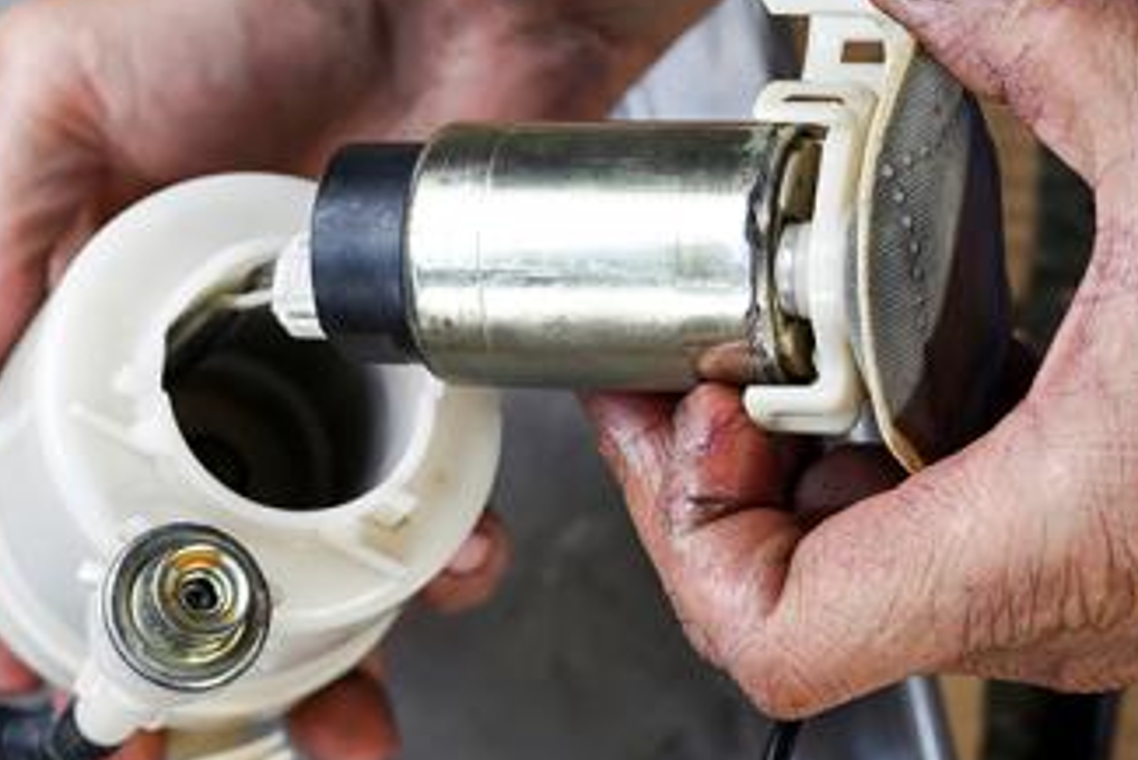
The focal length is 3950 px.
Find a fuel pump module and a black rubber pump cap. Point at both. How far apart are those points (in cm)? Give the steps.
Fuel pump module: at (698, 239), depth ≈ 52.8 cm
Black rubber pump cap: at (365, 250), depth ≈ 54.8 cm
Difference in the image plane ≈ 4.3 cm
Depth difference = 54.8 − 52.8 = 2.0 cm
Straight-line distance = √(difference in the image plane² + depth difference²) = √(4.3² + 2.0²) = 4.7 cm
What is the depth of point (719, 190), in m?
0.528
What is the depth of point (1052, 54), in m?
0.540
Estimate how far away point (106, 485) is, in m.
0.580
